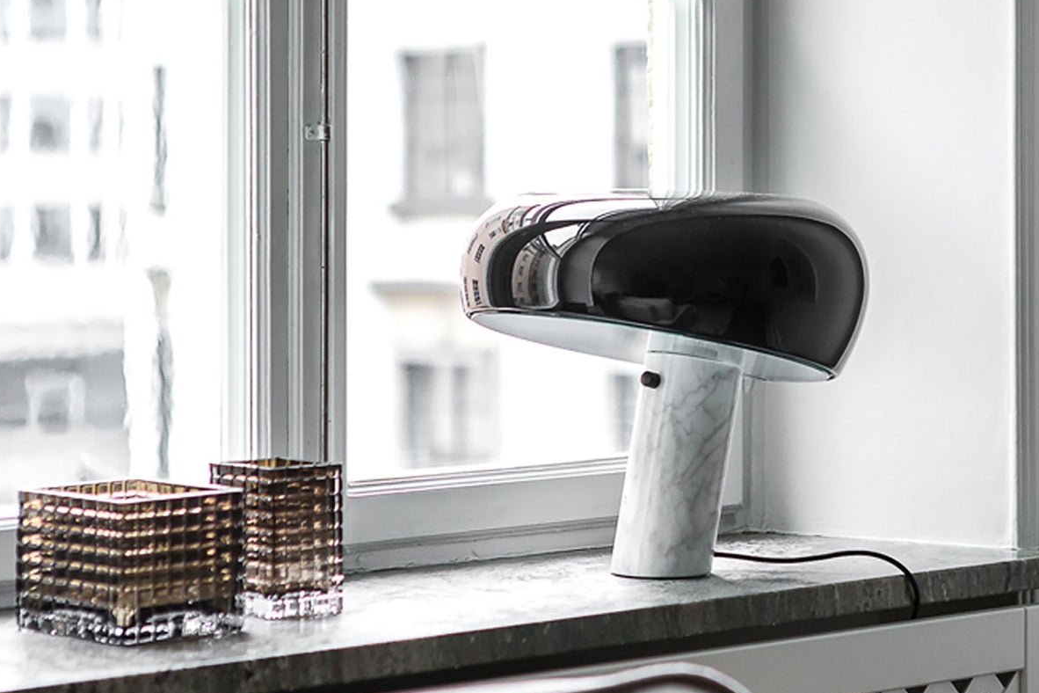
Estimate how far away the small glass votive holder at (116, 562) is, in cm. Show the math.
Edge pixels: (15, 562), (242, 562)
True size ≈ 20.9 cm
Size in pixels = 242 - 15 = 227 px
Focal length ≈ 4130 px
Depth = focal length · true size / size in pixels = 4130 · 20.9 / 227 = 380.3 cm
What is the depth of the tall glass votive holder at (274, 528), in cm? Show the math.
Edge pixels: (276, 456), (276, 619)
True size ≈ 15.5 cm
Size in pixels = 619 - 456 = 163 px
Depth = focal length · true size / size in pixels = 4130 · 15.5 / 163 = 392.7 cm
